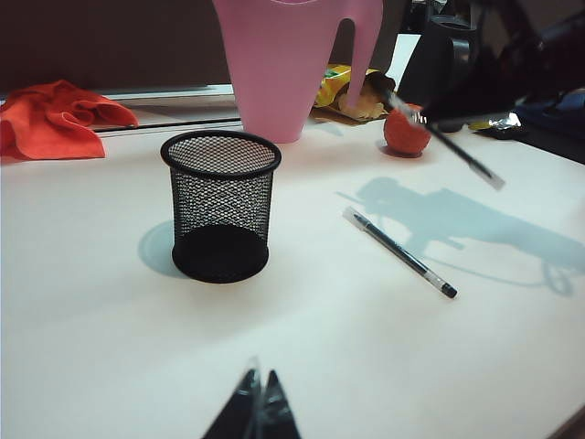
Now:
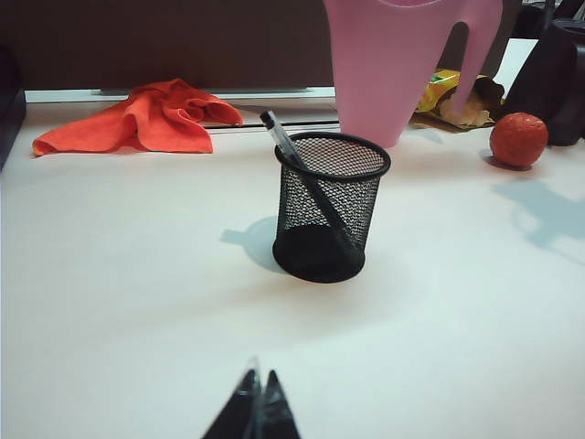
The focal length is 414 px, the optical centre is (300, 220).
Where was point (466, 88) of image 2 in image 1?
[358, 82]
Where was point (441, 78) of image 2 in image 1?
[336, 73]
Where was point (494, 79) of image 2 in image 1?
[387, 72]
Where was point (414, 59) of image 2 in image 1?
[306, 56]
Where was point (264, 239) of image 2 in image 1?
[162, 244]
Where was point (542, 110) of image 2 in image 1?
[429, 100]
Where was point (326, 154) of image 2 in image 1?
[219, 152]
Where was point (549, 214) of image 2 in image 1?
[437, 196]
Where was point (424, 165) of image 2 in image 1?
[325, 158]
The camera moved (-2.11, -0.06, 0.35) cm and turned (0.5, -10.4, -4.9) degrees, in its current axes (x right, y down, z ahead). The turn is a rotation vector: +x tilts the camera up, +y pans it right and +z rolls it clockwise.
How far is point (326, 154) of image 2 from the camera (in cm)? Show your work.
Match in image 1: (219, 152)
Lens distortion: small
Corrected for the turn = (219, 152) rotated by (-0.5, 10.4, 4.9) degrees = (301, 153)
Shift in x = 301 - 326 = -25 px
Pixels from centre = 301 - 300 = 1 px
Depth = (focal length * move right - pixels from centre * move ahead) / shift = (414 * (-2.11) - 1 * 0.35) / (-25) = (-873.54 - 0.35) / (-25) = -873.89 / (-25) = 35.0 cm
